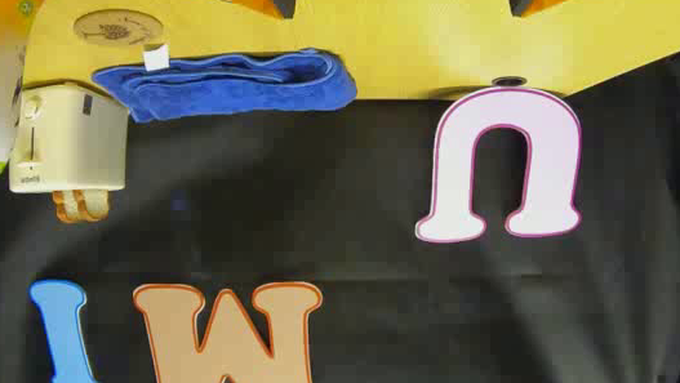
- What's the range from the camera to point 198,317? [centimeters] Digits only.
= 66.3
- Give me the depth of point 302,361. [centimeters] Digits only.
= 64.7
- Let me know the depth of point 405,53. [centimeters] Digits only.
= 44.9
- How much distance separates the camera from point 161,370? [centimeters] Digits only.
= 66.7
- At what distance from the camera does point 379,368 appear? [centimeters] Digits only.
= 66.7
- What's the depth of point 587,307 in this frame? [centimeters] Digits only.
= 65.3
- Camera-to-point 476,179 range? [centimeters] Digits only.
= 68.9
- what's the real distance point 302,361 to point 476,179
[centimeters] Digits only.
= 46.8
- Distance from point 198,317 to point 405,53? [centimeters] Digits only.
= 57.9
